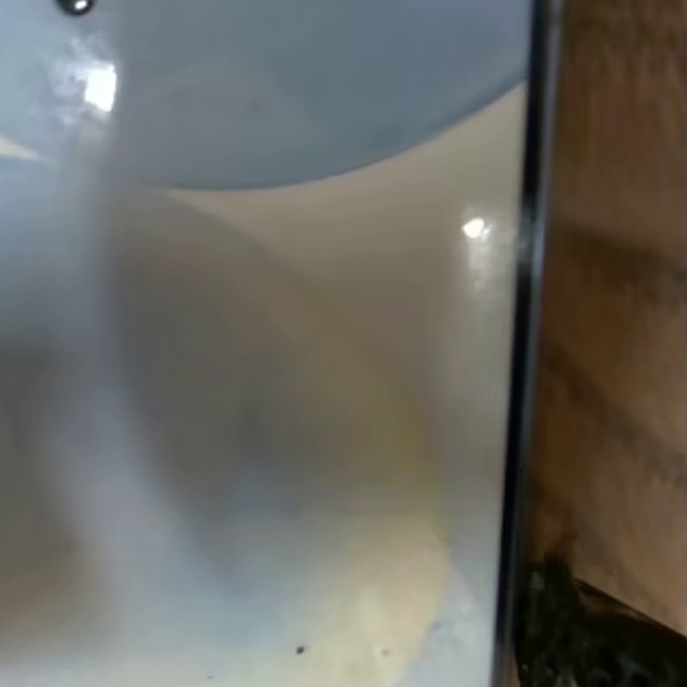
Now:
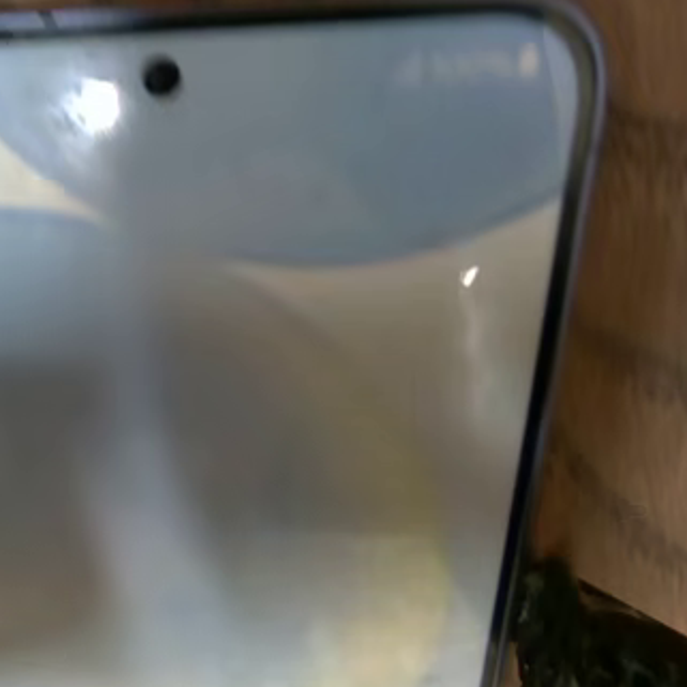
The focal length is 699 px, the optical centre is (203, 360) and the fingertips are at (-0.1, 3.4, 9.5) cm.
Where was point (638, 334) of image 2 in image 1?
[634, 236]
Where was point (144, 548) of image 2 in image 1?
[121, 519]
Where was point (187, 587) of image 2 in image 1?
[170, 556]
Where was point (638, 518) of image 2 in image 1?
[653, 439]
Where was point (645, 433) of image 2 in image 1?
[651, 345]
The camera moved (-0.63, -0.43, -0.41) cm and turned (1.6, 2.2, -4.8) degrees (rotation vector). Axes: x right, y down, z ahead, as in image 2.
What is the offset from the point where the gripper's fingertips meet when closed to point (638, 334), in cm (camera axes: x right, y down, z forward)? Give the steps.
Match in image 1: (634, 236)
Lens distortion: small
Corrected for the turn = (634, 236) rotated by (-1.6, -2.2, 4.8) degrees = (604, 293)
Disparity in y = 293 - 334 = -41 px
Pixels from centre = 293 - 360 = -67 px
Depth = (focal length * move down - pixels from centre * move ahead) / disparity = (699 * (-0.43) - (-67) * (-0.41)) / (-41) = (-300.57 - 27.47) / (-41) = -328.04 / (-41) = 8.0 cm
Right of the camera = (x - centre x) * depth / focal length = (638 - 203) * 8.0 / 699 = 5.0 cm
Down from the camera = (y - centre y) * depth / focal length = (334 - 360) * 8.0 / 699 = -0.3 cm
From the fingertips = (right, down, depth) - fingertips = (5.0, -0.3, 8.0) - (-0.1, 3.4, 9.5) = (5.1, -3.7, -1.5) cm
Between the fingers? no
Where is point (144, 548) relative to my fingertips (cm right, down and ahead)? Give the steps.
Match in image 1: (121, 519)
Lens distortion: small
Corrected for the turn = (121, 519) rotated by (-1.6, -2.2, 4.8) degrees = (79, 532)
Disparity in x = 79 - 144 = -65 px
Pixels from centre = 79 - 203 = -124 px
Depth = (focal length * move right - pixels from centre * move ahead) / disparity = (699 * (-0.63) - (-124) * (-0.41)) / (-65) = (-440.37 - 50.84) / (-65) = -491.21 / (-65) = 7.6 cm
Right of the camera = (x - centre x) * depth / focal length = (144 - 203) * 7.6 / 699 = -0.6 cm
Down from the camera = (y - centre y) * depth / focal length = (548 - 360) * 7.6 / 699 = 2.0 cm
From the fingertips = (right, down, depth) - fingertips = (-0.6, 2.0, 7.6) - (-0.1, 3.4, 9.5) = (-0.5, -1.4, -1.9) cm
Between the fingers? no
